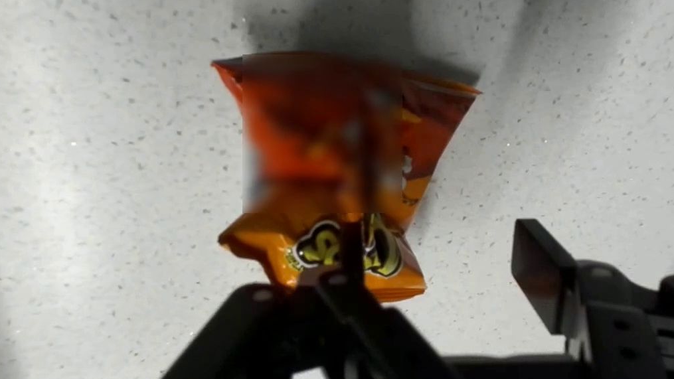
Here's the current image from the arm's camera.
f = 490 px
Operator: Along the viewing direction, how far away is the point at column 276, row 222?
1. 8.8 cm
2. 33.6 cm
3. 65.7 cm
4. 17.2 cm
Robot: 4.
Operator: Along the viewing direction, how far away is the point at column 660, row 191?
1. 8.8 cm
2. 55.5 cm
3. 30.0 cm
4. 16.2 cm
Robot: 3.
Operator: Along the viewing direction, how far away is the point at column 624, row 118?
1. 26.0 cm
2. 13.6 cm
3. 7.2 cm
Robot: 1.
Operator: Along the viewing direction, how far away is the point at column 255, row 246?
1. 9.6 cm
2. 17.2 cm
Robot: 2.
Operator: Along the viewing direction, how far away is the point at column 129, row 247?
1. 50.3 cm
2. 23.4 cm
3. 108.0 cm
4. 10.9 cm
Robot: 2.
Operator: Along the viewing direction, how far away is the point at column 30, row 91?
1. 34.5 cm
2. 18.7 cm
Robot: 2.
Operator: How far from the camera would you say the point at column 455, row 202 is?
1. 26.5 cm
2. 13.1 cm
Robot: 1.
